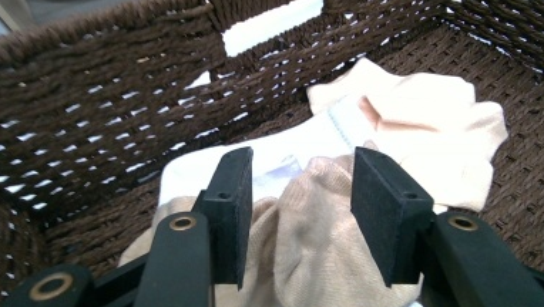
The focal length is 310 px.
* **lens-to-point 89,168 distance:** 18.7 cm
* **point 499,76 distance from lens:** 25.4 cm
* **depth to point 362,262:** 13.7 cm
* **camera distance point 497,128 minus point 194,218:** 13.5 cm
